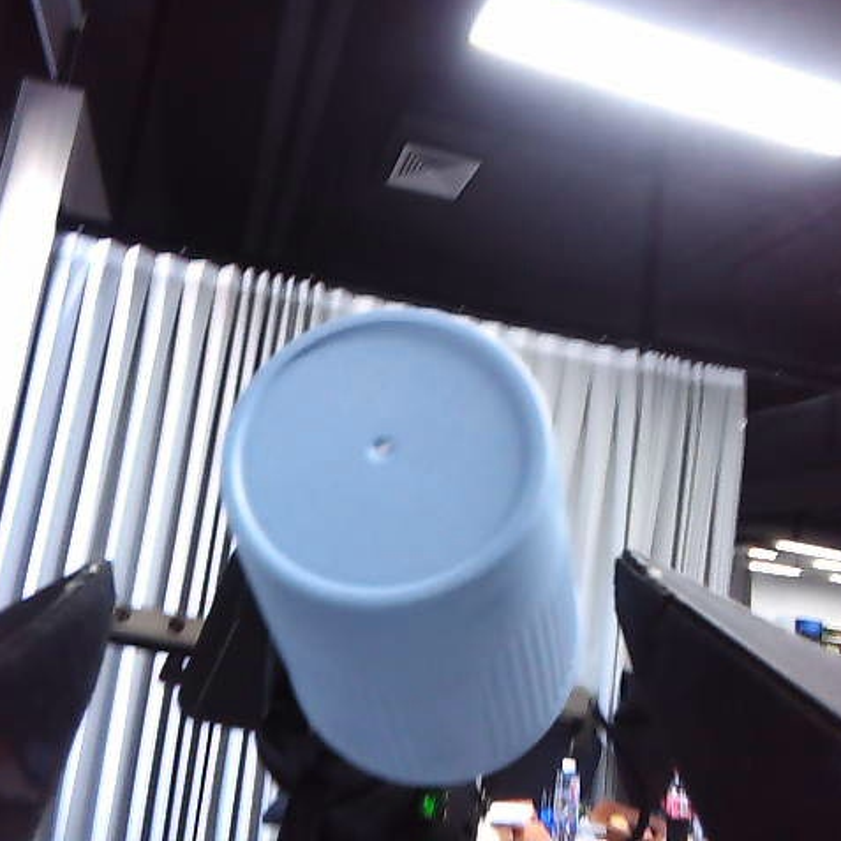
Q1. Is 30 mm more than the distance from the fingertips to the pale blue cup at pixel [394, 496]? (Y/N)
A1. Y

